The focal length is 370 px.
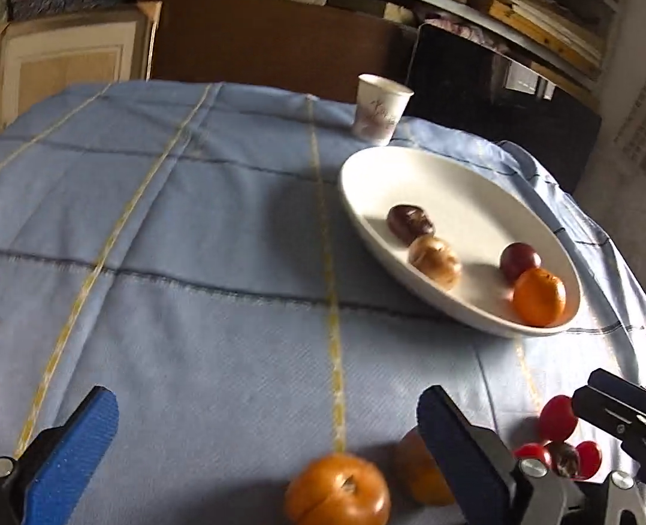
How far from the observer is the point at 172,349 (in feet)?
0.609

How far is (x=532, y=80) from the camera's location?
113.7 cm

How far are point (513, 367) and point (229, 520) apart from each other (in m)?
0.221

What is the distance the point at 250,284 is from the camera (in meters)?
0.235

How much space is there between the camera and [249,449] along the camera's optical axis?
15.8 cm

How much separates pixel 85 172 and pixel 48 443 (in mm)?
298

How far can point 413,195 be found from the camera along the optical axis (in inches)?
14.90

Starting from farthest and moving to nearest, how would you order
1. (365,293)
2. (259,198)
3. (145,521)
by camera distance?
(259,198) > (365,293) > (145,521)

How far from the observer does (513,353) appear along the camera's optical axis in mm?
256

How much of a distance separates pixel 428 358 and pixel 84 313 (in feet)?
0.713

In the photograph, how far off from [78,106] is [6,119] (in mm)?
1001

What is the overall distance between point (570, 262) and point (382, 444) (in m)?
0.289

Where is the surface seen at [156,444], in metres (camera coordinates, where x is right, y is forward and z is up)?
(-0.076, 0.145, -0.086)

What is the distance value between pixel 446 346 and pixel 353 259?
9.6cm

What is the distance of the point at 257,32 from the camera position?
1.052 metres

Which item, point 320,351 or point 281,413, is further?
point 320,351

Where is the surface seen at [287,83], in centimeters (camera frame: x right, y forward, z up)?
(-10.3, 117.4, 62.6)

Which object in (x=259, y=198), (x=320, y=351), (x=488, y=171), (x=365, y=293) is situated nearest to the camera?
(x=320, y=351)

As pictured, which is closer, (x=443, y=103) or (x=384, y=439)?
(x=384, y=439)

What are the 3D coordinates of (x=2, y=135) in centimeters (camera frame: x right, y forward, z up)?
(-36.2, 29.0, 16.1)

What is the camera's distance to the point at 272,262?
256mm

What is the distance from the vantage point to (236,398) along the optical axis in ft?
0.578

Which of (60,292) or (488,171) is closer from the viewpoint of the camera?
(60,292)
